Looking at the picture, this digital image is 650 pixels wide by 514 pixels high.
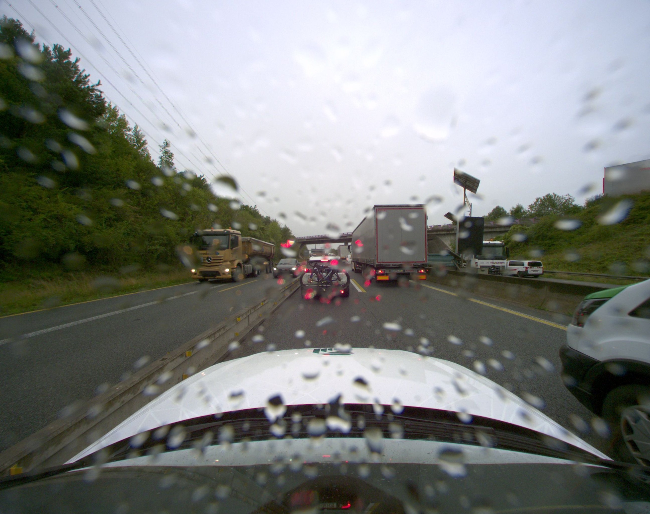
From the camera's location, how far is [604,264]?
83.8 ft

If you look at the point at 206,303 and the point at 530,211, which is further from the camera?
the point at 530,211

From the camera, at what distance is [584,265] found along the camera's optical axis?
27.3 metres

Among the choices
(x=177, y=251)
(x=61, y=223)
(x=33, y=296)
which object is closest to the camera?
(x=33, y=296)

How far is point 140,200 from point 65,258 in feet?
31.9

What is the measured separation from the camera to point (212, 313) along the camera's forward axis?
659 cm

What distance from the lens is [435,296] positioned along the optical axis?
9.06 metres

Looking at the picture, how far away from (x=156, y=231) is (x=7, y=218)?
8293 mm

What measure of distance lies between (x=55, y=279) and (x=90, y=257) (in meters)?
2.22

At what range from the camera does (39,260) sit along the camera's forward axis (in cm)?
1126

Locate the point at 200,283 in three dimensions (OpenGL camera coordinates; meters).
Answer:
(-7.89, -1.70, -14.84)

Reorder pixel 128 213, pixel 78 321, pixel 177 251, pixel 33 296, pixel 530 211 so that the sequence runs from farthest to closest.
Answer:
pixel 530 211
pixel 177 251
pixel 128 213
pixel 33 296
pixel 78 321

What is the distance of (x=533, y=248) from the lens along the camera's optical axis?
125ft

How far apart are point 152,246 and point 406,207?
1818 cm

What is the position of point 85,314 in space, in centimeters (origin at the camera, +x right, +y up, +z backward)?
(-672, -160, -668)

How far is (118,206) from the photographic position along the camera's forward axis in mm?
15528

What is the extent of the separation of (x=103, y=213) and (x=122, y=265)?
3949 mm

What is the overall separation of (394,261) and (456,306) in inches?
180

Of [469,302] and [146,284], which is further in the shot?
[146,284]

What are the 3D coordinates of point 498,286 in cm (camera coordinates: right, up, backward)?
(622, -114, -898)

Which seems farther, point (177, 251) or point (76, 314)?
point (177, 251)

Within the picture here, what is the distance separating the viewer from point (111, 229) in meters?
16.6

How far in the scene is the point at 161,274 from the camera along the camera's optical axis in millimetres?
15712
